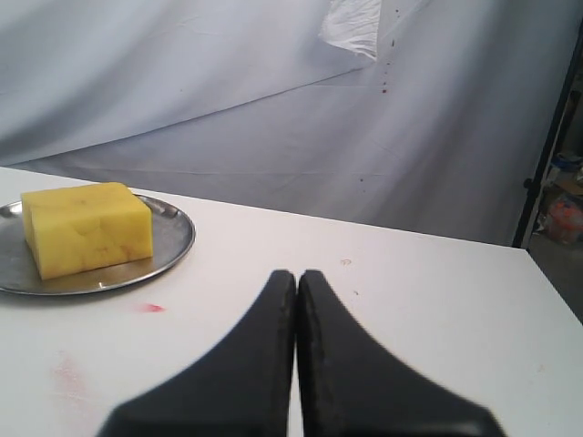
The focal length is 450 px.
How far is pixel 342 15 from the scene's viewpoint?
107.2 cm

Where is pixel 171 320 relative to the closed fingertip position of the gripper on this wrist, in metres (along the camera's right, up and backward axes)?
(-0.120, -0.087, -0.330)

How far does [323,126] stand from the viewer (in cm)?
121.0

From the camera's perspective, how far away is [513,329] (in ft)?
1.68

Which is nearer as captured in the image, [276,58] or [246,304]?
[246,304]

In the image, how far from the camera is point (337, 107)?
1.19m

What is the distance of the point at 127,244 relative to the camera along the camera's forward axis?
1.709 ft

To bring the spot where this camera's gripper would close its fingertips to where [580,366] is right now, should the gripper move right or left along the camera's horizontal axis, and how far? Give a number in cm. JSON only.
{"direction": "right", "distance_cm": 29.7}

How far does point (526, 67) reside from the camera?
44.35 inches

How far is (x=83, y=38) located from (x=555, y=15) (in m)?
1.15

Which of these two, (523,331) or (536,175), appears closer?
(523,331)

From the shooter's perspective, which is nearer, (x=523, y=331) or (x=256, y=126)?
(x=523, y=331)

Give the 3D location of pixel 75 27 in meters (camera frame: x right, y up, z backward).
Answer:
(-0.535, 0.428, -1.125)

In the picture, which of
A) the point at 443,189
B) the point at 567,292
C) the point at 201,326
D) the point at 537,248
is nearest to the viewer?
the point at 201,326

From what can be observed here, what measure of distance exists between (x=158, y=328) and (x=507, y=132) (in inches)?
42.04

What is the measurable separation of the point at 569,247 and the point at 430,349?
2.58m

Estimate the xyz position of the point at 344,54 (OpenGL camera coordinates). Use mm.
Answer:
(137, 370, -1140)

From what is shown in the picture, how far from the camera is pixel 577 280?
223.3cm

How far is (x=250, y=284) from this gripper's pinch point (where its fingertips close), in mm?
414

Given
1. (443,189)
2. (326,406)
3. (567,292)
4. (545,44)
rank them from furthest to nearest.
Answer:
(567,292)
(443,189)
(545,44)
(326,406)

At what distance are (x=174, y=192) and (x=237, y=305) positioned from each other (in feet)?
2.81

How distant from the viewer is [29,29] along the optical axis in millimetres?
1127

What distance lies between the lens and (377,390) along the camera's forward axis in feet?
0.21

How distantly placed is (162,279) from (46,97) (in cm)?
90.4

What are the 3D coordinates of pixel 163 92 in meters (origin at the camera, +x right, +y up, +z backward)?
(-0.334, 0.284, -1.185)

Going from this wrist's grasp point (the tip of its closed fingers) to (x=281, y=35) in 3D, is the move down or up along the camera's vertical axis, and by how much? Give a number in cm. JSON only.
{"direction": "up", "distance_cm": 44.7}

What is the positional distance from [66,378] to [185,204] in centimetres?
36.7
